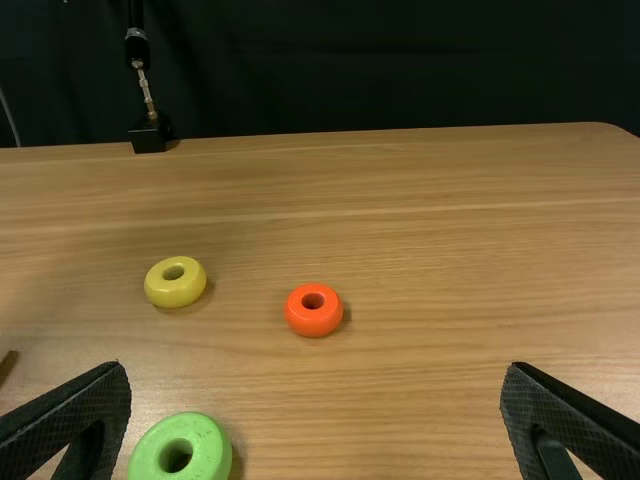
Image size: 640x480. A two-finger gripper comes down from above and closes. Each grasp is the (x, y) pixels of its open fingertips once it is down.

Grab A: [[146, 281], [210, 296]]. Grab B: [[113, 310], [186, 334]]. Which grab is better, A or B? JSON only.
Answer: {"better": "A", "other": "misses"}

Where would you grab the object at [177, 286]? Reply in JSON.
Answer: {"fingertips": [[134, 303], [218, 274]]}

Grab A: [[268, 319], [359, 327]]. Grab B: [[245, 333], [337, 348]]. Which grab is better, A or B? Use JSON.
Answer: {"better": "A", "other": "slips"}

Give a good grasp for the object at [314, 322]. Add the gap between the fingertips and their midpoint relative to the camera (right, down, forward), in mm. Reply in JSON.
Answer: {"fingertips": [[271, 320], [357, 315]], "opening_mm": 65, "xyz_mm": [1, 57, 294]}

